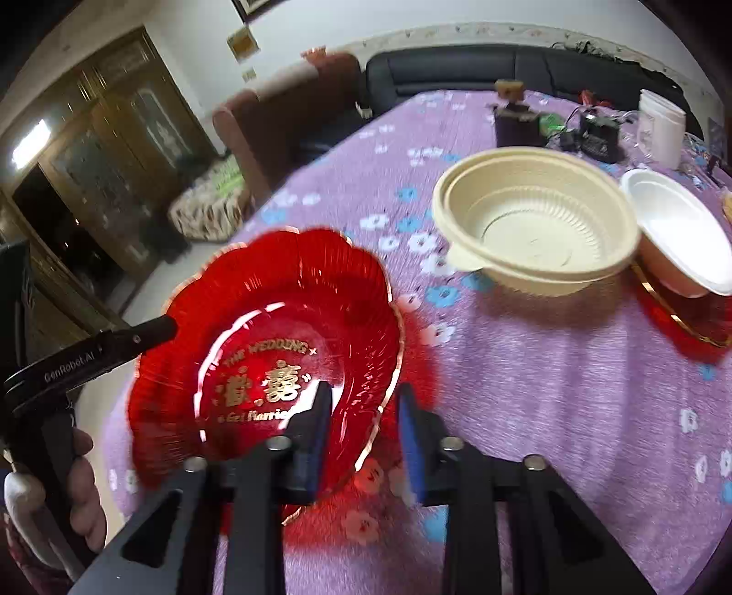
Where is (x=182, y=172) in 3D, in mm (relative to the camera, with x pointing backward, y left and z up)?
(-2277, 1933, 1542)

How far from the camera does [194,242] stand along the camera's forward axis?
2.248 metres

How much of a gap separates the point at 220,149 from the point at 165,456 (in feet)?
11.101

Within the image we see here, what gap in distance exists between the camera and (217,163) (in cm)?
221.1

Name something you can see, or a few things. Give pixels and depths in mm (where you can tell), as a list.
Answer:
- white bowl (676, 228)
- purple flowered tablecloth (525, 389): 129 mm

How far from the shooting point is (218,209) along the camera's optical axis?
1.520m

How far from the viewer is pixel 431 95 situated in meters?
0.461

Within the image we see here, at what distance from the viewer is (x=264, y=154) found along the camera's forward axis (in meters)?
1.067

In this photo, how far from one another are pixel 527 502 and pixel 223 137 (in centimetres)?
144.0

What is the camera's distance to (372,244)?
0.745ft

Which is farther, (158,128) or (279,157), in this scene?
(158,128)

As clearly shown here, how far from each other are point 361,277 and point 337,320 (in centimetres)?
3.6

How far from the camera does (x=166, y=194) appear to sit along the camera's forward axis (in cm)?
221.7

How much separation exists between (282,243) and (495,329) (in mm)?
156

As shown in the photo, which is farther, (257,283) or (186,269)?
(186,269)

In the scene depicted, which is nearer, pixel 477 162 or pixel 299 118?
pixel 477 162

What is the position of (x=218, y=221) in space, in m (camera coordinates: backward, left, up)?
(-1.617, 0.948, 0.628)

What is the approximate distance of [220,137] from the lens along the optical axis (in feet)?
3.233
